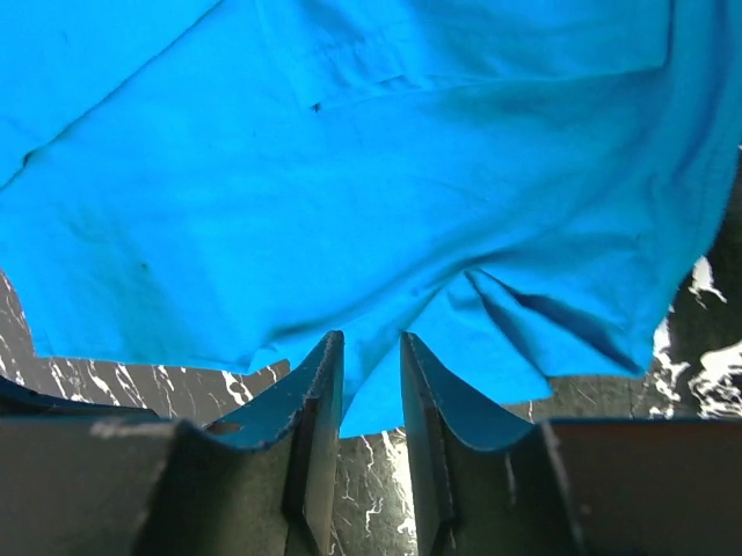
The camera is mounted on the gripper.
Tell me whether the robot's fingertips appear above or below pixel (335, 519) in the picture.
above
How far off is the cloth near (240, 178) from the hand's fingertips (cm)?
16.6
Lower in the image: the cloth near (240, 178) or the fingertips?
the fingertips
